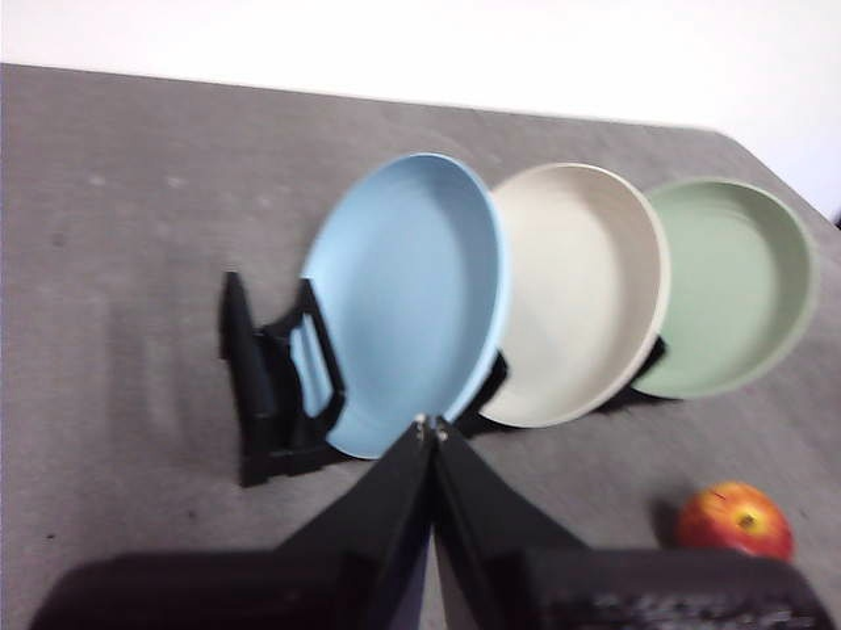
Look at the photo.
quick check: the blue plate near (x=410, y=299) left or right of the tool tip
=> left
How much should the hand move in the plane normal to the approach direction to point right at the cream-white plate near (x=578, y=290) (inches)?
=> 4.4 inches right and 2.6 inches down
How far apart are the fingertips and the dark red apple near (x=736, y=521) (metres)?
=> about 0.356 metres
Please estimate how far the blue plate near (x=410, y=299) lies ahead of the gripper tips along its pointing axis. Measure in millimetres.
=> about 268 millimetres
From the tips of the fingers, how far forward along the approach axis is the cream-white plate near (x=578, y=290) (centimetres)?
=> about 31.1 centimetres
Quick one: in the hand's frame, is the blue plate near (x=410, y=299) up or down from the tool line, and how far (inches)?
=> 2.3 inches down
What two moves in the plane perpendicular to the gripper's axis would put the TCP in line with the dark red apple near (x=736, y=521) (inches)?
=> 8.1 inches right and 7.8 inches down
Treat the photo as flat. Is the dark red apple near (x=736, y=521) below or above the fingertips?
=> below
